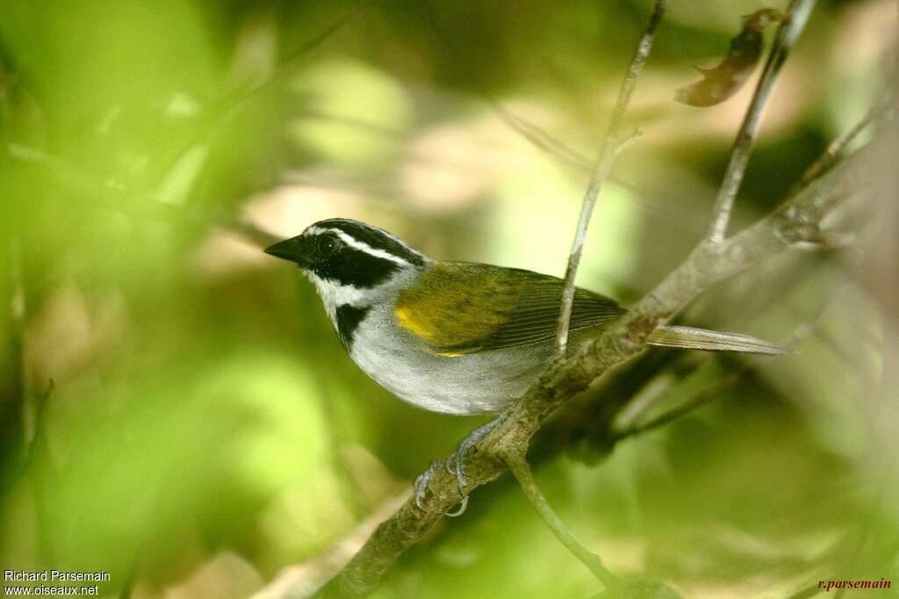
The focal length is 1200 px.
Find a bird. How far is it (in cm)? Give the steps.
Position in the image: (455, 323)
Opposite edges: (268, 251), (786, 351)
Apparent size = √((786 − 268)² + (351 − 251)²) = 528 px
True size ≈ 14.7 cm
Depth = focal length × true size ÷ apparent size = 1200 × 14.7 ÷ 528 = 33.4 cm
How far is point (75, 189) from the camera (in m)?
0.36
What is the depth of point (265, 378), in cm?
39.3
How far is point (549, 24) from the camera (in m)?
0.40
